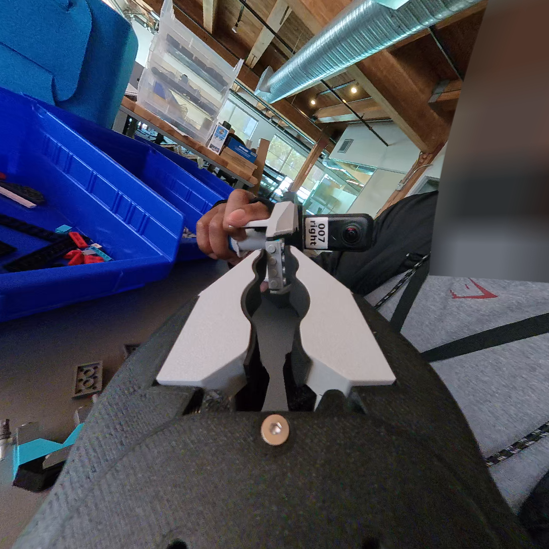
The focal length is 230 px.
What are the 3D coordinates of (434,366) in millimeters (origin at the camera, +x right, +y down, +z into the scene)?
(181, 104, 261)

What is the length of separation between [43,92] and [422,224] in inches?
23.94

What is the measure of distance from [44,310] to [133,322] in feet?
0.218

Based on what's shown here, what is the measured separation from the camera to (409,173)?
3.999 metres

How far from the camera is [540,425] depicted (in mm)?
187

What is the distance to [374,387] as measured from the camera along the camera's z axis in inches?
2.46

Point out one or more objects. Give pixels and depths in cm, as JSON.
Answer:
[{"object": "wooden bench", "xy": [190, 142], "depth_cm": 135.8}, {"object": "ribbed silver duct", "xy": [341, 44], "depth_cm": 239.4}, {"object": "blue padded chair", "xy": [65, 47], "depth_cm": 33.4}, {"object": "blue bin", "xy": [98, 202], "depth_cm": 28.3}, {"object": "counter", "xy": [74, 335], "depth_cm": 19.0}, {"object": "grey studded brick", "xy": [87, 379], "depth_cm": 16.4}]

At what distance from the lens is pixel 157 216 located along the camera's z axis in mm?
262

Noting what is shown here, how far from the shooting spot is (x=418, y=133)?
3.620 metres

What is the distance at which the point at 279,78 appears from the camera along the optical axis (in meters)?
4.126

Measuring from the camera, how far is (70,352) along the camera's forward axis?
17.8 cm

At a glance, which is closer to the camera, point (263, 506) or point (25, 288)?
point (263, 506)

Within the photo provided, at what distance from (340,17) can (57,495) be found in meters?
3.413

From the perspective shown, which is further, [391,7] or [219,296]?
[391,7]

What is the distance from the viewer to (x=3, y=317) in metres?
0.149

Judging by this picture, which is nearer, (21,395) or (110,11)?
(21,395)

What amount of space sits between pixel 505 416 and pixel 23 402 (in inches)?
14.43

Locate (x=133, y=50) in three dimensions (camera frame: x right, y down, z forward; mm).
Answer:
(-268, -426, 437)
